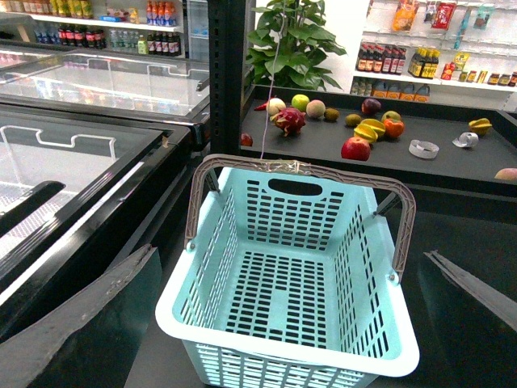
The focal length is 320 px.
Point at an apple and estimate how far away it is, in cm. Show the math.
Pixel: (356, 147)
Endpoints: (342, 146), (370, 150)
Size in pixels = √((370 − 342)² + (150 − 146)²) = 28 px
Physical size ≈ 9.6 cm
Depth = focal length × physical size / size in pixels = 320 × 9.6 / 28 = 109.7 cm
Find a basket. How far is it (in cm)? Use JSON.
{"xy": [283, 295], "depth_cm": 63.3}
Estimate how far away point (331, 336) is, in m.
0.563
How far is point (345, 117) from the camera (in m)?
1.536
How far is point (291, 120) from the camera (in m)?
1.271
